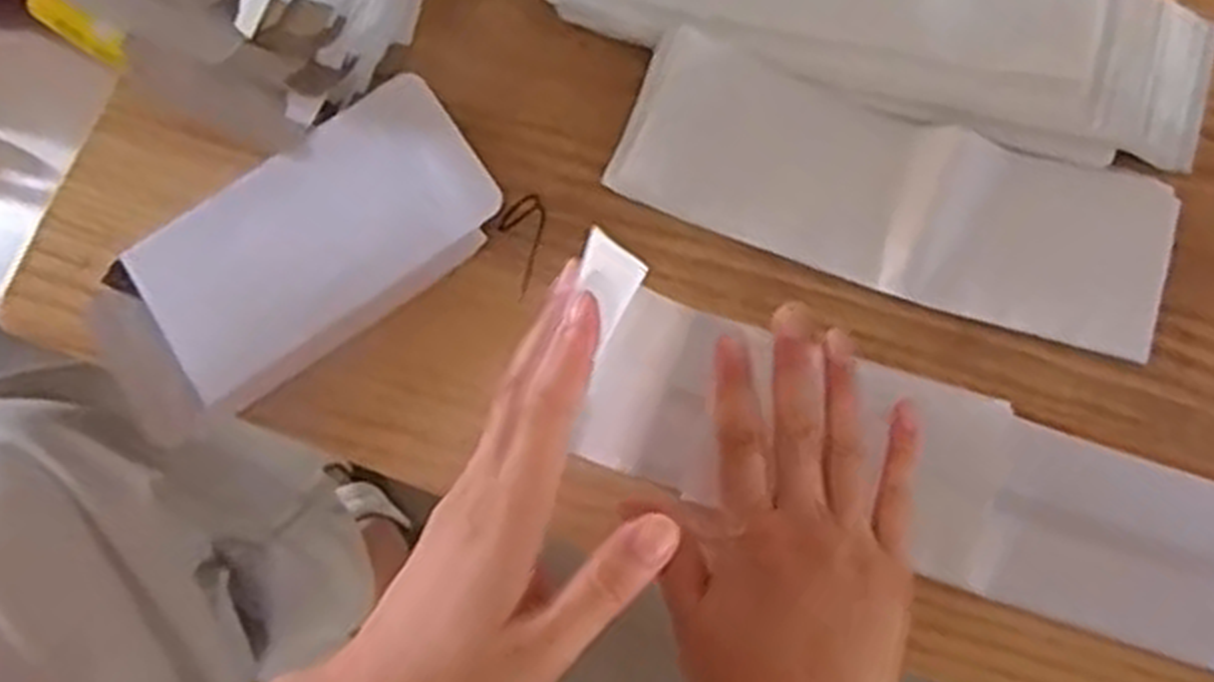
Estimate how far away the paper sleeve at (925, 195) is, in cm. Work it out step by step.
Endpoints: (628, 116), (1165, 288)
Real size ≈ 25.5 cm
Apparent size = √((1165 - 628)² + (288 - 116)²) = 564 px
Focal length ≈ 1130 px
Distance from the camera = focal length · real size / apparent size = 1130 · 25.5 / 564 = 51.1 cm
